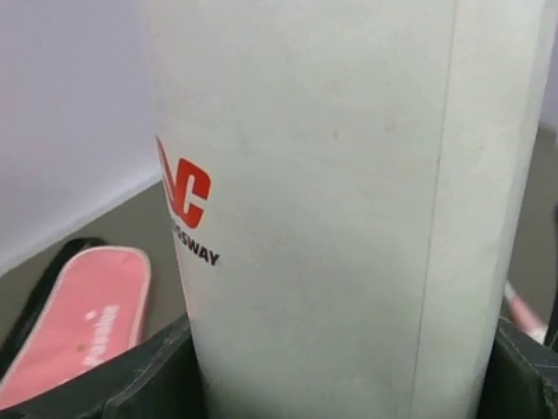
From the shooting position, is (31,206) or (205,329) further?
(31,206)

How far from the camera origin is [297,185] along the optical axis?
0.243 ft

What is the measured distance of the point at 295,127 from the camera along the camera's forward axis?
71mm

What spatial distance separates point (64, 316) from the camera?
59.9cm

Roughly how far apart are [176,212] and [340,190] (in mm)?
32

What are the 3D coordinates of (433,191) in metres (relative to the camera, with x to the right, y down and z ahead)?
(0.021, -0.002, 0.073)

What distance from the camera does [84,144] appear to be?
28.49 inches

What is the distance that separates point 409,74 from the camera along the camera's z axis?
0.07 m

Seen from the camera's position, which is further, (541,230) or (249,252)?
(541,230)

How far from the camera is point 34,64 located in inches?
25.36

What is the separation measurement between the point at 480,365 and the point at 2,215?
0.71m

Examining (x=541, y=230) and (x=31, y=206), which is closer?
(x=541, y=230)

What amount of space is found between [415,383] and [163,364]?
0.05 m

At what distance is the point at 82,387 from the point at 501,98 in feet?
0.26

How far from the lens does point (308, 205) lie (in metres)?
0.07

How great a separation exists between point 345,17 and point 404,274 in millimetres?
36

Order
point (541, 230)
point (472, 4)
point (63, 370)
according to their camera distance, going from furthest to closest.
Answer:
point (541, 230) > point (63, 370) > point (472, 4)

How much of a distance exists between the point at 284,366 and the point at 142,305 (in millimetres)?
540

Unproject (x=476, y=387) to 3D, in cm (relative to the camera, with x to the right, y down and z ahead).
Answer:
(3.9, 3.5, 10.2)

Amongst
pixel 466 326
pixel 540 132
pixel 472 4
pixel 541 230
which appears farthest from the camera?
pixel 540 132

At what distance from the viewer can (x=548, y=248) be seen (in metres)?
0.59

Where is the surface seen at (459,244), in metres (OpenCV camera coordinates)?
(0.027, 0.005, 0.079)

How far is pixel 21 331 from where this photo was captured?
598 mm
